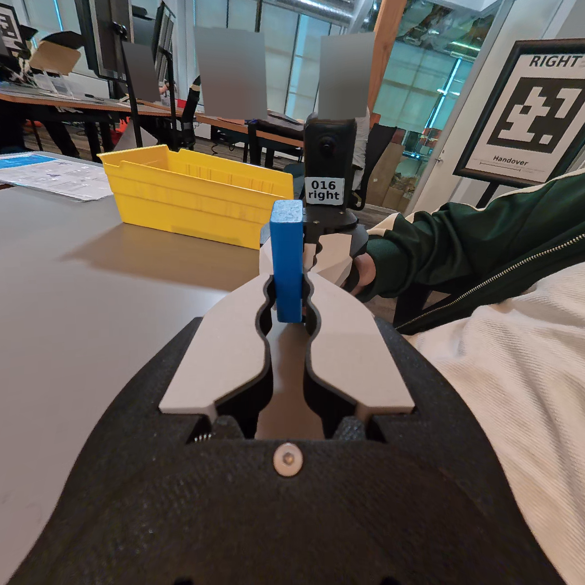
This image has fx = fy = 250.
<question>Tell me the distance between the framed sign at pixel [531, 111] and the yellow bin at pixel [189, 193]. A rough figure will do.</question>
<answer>35 inches.</answer>
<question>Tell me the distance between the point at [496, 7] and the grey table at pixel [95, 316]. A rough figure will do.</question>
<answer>186 inches.</answer>
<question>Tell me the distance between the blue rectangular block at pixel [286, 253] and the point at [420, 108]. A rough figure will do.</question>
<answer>262 inches.</answer>
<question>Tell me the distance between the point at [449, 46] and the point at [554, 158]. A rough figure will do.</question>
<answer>210 inches.</answer>
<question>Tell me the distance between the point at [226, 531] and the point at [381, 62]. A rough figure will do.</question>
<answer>121 inches.</answer>
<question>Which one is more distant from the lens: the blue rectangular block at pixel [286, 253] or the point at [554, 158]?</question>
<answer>The point at [554, 158].</answer>
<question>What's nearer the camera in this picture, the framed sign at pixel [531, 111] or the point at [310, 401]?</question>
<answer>The point at [310, 401].</answer>
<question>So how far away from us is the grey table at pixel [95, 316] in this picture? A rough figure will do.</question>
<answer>10 inches.</answer>
